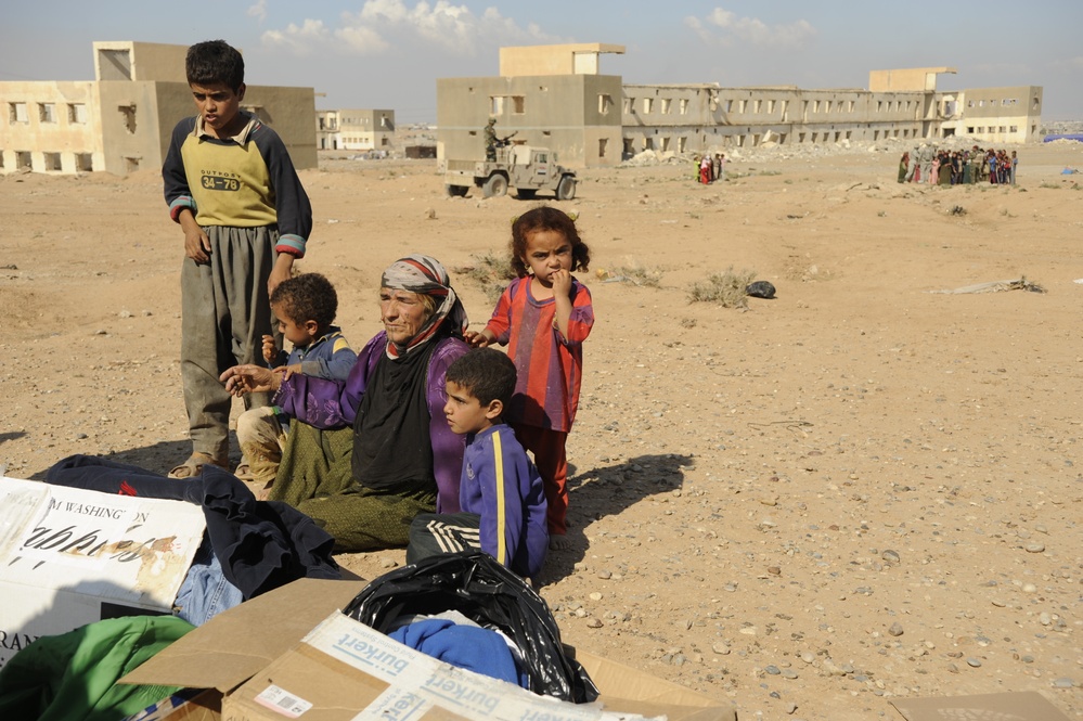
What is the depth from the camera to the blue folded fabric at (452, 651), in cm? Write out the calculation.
Opposite edges: (387, 635), (527, 677)
Real span across the line of sight ≈ 32.7 cm
Span in the image = √((527 - 387)² + (677 - 635)²) = 146 px
Focal length ≈ 970 px
Distance = focal length × real span / span in the image = 970 × 32.7 / 146 = 217.3 cm
